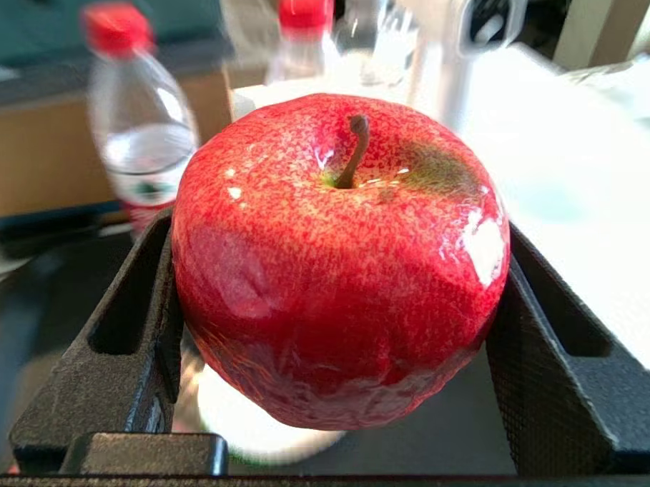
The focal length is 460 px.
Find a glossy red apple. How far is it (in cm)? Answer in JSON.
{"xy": [334, 273], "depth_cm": 6.9}
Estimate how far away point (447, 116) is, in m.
0.42
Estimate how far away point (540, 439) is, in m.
0.08
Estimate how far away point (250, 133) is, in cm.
8.9
